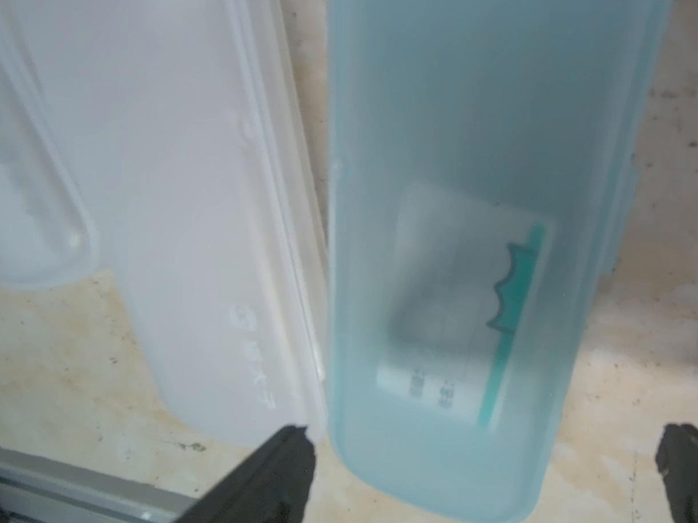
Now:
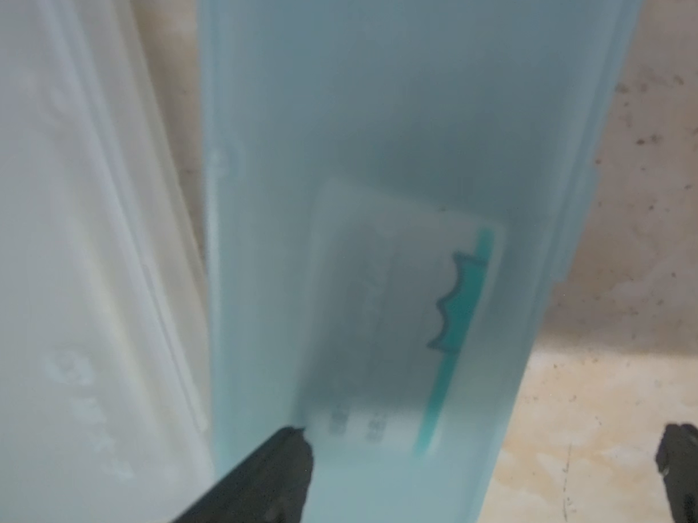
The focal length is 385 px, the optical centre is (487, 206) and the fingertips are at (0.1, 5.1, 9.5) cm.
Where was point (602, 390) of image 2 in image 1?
[668, 397]
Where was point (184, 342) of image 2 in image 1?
[311, 306]
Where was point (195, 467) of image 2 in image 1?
[315, 406]
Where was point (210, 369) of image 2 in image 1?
[326, 332]
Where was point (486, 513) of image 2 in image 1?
[547, 504]
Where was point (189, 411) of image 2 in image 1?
[313, 361]
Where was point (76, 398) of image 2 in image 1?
[245, 340]
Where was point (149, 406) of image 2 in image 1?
[288, 352]
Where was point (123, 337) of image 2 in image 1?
[274, 298]
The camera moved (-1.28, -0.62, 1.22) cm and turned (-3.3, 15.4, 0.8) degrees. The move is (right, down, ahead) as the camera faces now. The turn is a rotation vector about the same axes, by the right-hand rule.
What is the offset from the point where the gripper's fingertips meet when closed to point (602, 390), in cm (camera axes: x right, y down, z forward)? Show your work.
Match in image 1: (668, 397)
Lens distortion: small
Without the rotation = (668, 397) rotated by (3.3, -15.4, -0.8) degrees = (553, 354)
Shift in x = 553 - 602 = -49 px
Pixels from centre = 553 - 487 = 66 px
Depth = (focal length * move right - pixels from centre * move ahead) / shift = (385 * (-1.28) - 66 * 1.22) / (-49) = (-492.8 - 80.52) / (-49) = -573.32 / (-49) = 11.7 cm
Right of the camera ~ 3.5 cm
Down from the camera ~ 5.2 cm
Offset = (right, down, depth) - fingertips = (3.5, 5.2, 11.7) - (0.1, 5.1, 9.5) = (3.4, 0.1, 2.2) cm
Between the fingers? no
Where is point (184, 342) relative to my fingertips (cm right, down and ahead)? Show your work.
Match in image 1: (311, 306)
Lens distortion: small
Without the rotation = (311, 306) rotated by (3.3, -15.4, -0.8) degrees = (170, 302)
Shift in y = 302 - 342 = -40 px
Pixels from centre = 302 - 206 = 96 px
Depth = (focal length * move down - pixels from centre * move ahead) / shift = (385 * (-0.62) - 96 * 1.22) / (-40) = (-238.7 - 117.12) / (-40) = -355.82 / (-40) = 8.9 cm
Right of the camera ~ -7.0 cm
Down from the camera ~ 2.9 cm
Offset = (right, down, depth) - fingertips = (-7.0, 2.9, 8.9) - (0.1, 5.1, 9.5) = (-7.1, -2.2, -0.6) cm
Between the fingers? no
